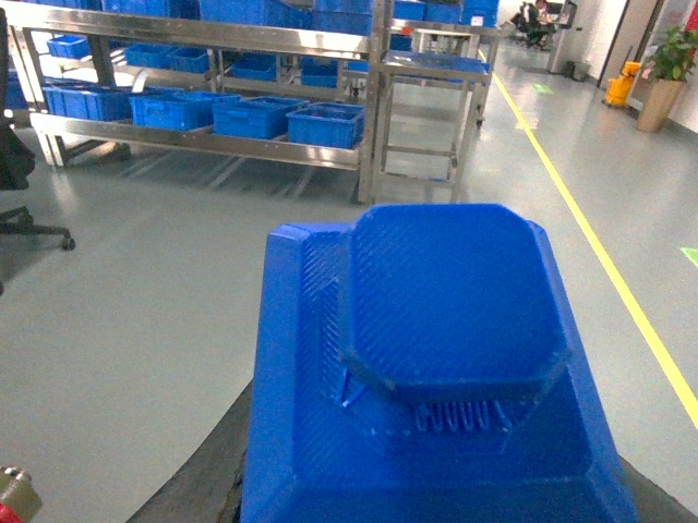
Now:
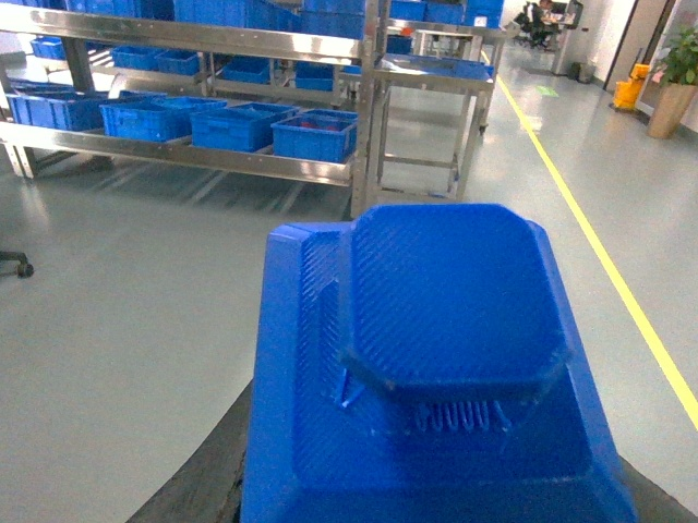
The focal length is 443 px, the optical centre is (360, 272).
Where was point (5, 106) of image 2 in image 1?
[40, 99]
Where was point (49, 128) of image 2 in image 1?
[82, 118]
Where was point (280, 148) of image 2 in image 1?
[295, 135]
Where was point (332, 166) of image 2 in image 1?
[341, 151]
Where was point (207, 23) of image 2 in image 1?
[230, 21]
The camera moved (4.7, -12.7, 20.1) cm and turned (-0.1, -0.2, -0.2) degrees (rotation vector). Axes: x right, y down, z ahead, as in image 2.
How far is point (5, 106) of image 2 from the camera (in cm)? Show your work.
In image 1: (40, 99)
Lens distortion: small
Without the rotation = (40, 99) rotated by (0.1, 0.2, 0.2) degrees = (43, 97)
Disparity in x = 43 − 5 = 38 px
Pixels from centre = 43 − 360 = -317 px
Depth = (focal length × move right − pixels from centre × move ahead) / disparity = (443 × 4.7 − (-317) × 20.1) / 38 = (2082.1 − (-6371.7)) / 38 = 8453.8 / 38 = 222.5 cm
